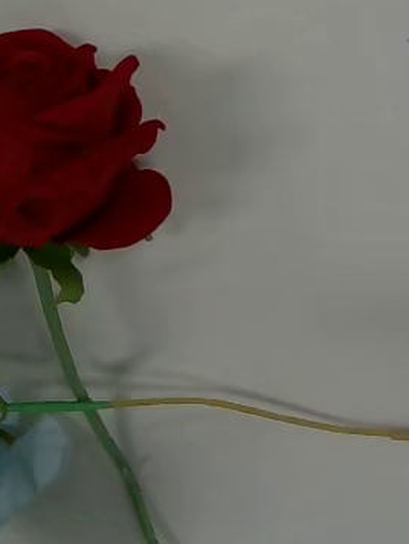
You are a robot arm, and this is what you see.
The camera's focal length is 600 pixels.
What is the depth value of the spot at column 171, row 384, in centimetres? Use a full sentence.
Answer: The camera sees the spot at column 171, row 384 at a depth of 27.1 cm.
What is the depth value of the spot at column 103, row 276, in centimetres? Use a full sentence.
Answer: The camera sees the spot at column 103, row 276 at a depth of 24.9 cm.
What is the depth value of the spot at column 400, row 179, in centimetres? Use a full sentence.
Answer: The camera sees the spot at column 400, row 179 at a depth of 21.1 cm.
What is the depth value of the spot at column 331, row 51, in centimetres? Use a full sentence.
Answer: The camera sees the spot at column 331, row 51 at a depth of 19.3 cm.
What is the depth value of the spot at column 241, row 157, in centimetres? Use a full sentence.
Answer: The camera sees the spot at column 241, row 157 at a depth of 21.6 cm.
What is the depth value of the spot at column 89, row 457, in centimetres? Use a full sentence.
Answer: The camera sees the spot at column 89, row 457 at a depth of 30.0 cm.
